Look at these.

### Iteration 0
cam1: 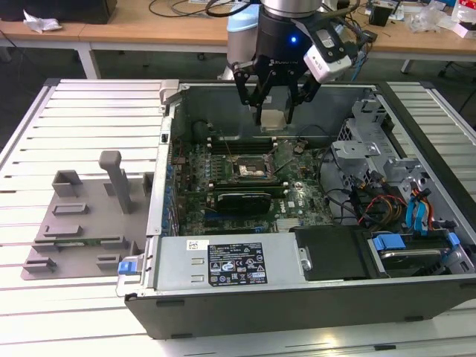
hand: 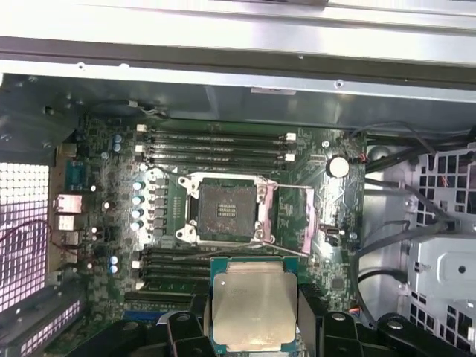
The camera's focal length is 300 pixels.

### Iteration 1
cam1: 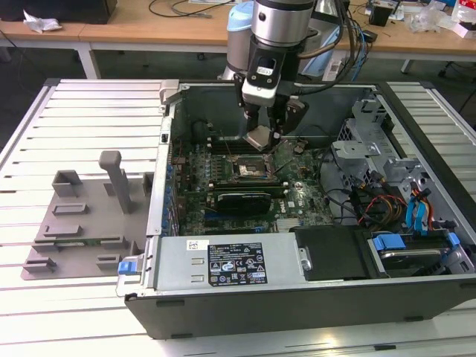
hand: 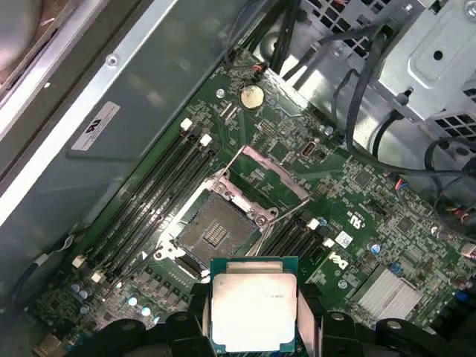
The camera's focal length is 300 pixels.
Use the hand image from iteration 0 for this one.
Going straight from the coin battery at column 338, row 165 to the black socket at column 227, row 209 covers 124 mm.
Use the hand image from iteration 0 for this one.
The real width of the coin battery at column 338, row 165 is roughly 24 mm.

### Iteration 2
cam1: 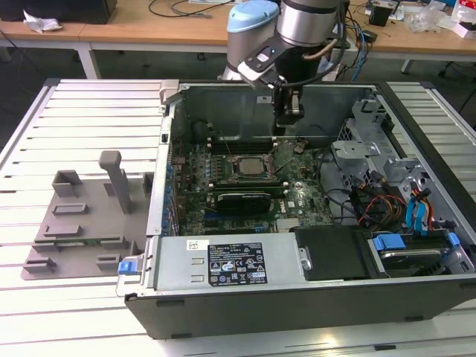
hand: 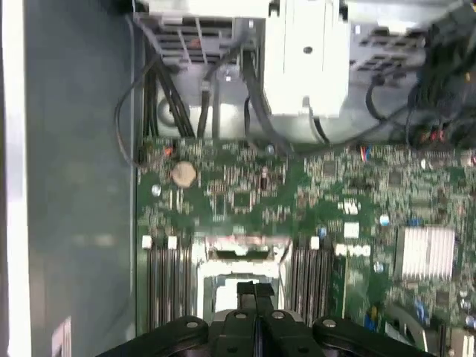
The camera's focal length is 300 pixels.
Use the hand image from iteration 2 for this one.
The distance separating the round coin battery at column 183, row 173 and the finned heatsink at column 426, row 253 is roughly 217 mm.
